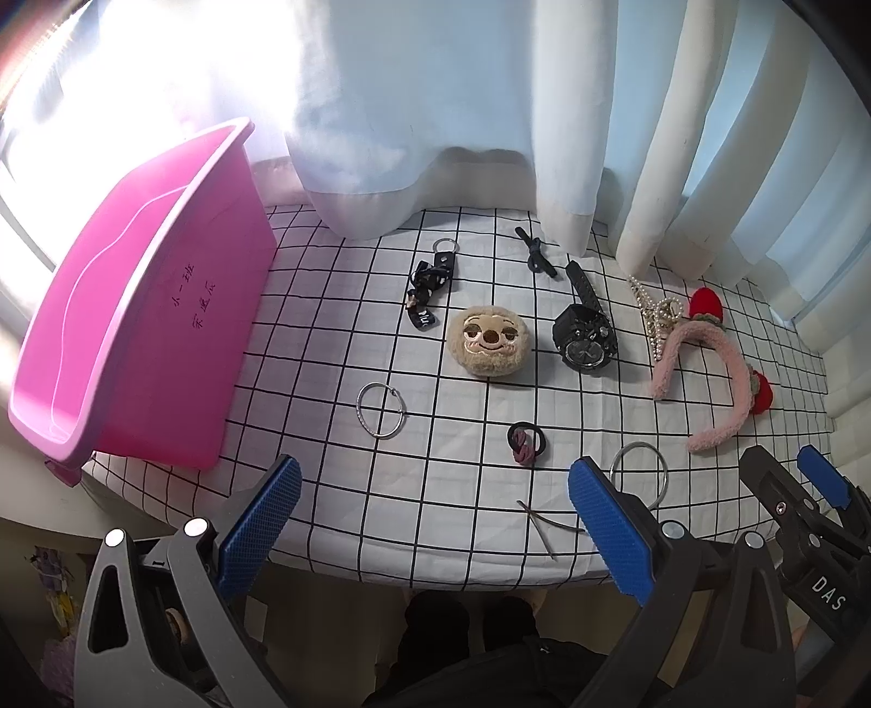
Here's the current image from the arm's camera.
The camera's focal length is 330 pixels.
<question>If this photo were mirrored left to right, would the part of the pink bin seen at x=197, y=274 end up on the right half?
(a) no
(b) yes</question>
<answer>(b)</answer>
<question>If this photo were mirrored left to right, would the part of the pink bin seen at x=197, y=274 end up on the right half?
(a) no
(b) yes</question>
<answer>(b)</answer>
<question>If this photo were printed as a transparency, would the black sport watch seen at x=585, y=337 appear on the left or right when viewed face-down?
(a) left
(b) right</question>
<answer>(a)</answer>
<question>Where would the black sport watch seen at x=585, y=337 land, bottom or top, once the image is given a quarter-turn counterclockwise?
(a) bottom
(b) top</question>
<answer>(b)</answer>
